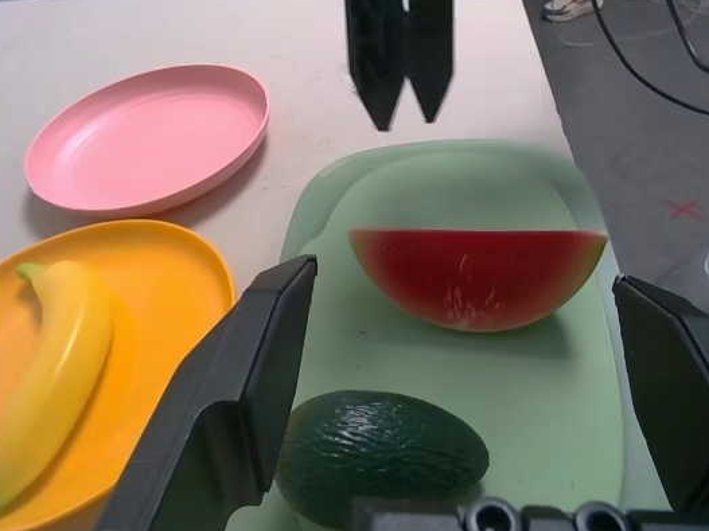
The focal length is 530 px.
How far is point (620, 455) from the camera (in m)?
0.254
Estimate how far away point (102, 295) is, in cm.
33.7
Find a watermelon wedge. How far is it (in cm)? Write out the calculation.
Position in the image: (479, 281)
Opposite edges: (371, 279), (583, 282)
Apparent size = √((583 − 371)² + (282 − 279)²) = 212 px
Actual size ≈ 11.3 cm
Depth = focal length × actual size / apparent size = 530 × 11.3 / 212 = 28.2 cm
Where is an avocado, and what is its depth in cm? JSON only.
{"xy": [354, 442], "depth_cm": 21.3}
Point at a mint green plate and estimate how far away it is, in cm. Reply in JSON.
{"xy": [542, 391], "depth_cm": 28.1}
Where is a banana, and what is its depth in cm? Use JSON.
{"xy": [46, 405], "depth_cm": 28.1}
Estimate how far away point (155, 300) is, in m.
0.350
